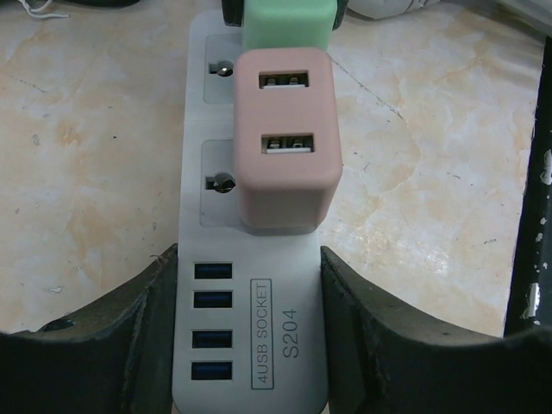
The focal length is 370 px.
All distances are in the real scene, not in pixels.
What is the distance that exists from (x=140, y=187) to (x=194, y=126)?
44mm

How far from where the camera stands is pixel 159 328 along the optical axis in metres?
0.099

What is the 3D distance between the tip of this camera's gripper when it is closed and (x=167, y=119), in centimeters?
7.8

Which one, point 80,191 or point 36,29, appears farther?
point 36,29

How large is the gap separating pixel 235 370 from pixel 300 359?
0.020m

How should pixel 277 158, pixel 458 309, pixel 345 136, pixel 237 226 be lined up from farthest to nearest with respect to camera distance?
1. pixel 345 136
2. pixel 458 309
3. pixel 237 226
4. pixel 277 158

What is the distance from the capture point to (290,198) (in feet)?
0.299

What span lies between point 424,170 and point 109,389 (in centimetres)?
15.7

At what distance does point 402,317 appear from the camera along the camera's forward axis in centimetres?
8.1

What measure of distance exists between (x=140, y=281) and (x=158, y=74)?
0.119 m

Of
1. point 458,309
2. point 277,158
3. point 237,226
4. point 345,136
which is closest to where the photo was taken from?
point 277,158

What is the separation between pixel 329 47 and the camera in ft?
0.639

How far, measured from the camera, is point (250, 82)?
0.303ft

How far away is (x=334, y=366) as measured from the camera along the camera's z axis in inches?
4.65

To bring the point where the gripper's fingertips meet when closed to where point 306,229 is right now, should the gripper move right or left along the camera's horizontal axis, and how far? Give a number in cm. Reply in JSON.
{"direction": "right", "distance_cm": 2.0}

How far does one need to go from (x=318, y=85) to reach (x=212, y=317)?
0.077 m

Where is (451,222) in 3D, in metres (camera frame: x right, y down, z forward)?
(0.077, 0.007, 0.170)

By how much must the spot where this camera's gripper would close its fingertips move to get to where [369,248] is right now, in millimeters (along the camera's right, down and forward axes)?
(50, -1, 14)

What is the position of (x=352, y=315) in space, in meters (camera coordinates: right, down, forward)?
(0.019, 0.028, 0.097)

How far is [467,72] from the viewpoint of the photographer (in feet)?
0.645

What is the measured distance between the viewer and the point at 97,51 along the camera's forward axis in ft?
0.599

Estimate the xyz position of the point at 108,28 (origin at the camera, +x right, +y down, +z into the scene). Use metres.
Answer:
(-0.088, -0.094, 0.188)

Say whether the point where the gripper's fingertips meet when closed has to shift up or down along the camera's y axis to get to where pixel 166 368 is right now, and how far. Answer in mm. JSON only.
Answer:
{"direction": "down", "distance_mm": 29}

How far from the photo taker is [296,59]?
0.311 ft

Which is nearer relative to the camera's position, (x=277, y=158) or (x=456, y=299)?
(x=277, y=158)

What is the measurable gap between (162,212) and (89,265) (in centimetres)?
3.7
